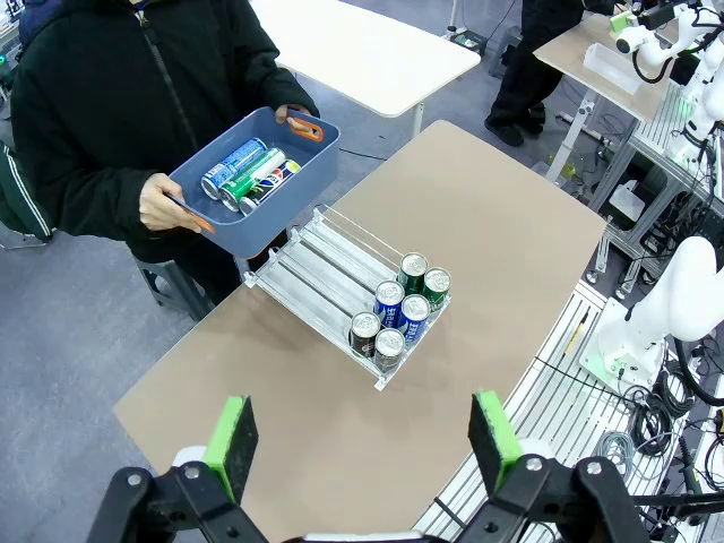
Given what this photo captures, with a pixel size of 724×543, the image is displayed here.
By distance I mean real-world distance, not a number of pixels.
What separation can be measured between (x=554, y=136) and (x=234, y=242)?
2619mm

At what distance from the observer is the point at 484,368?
2.622 ft

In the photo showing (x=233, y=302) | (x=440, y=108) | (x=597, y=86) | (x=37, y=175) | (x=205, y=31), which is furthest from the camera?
(x=440, y=108)

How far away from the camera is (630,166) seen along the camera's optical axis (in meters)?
2.020

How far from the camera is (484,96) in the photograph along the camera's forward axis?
2.684 m

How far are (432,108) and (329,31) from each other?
125.8 centimetres

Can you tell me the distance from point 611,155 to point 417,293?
2505mm

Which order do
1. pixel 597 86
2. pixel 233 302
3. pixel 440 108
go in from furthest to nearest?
pixel 440 108
pixel 597 86
pixel 233 302

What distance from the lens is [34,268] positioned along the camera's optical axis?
1857 mm

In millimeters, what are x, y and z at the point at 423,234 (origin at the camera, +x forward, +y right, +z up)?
(958, 141, 92)

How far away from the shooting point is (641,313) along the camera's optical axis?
0.791 meters

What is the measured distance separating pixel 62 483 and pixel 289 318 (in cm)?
156.5

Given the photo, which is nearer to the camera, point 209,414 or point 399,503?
point 399,503

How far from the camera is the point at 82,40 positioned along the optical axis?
0.479m

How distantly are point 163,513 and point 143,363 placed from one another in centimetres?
186.0

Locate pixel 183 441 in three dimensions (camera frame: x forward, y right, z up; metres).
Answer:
(0.699, -0.355, -0.331)

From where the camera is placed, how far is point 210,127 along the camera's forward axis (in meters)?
0.747

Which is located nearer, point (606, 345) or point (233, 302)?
point (233, 302)

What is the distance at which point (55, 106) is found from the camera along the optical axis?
1.672 ft

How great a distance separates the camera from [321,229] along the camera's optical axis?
95.1 cm

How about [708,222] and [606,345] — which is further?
[708,222]

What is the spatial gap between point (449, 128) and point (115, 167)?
0.923 m

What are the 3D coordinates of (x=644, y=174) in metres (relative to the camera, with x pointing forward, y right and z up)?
(1.998, 1.689, 0.596)
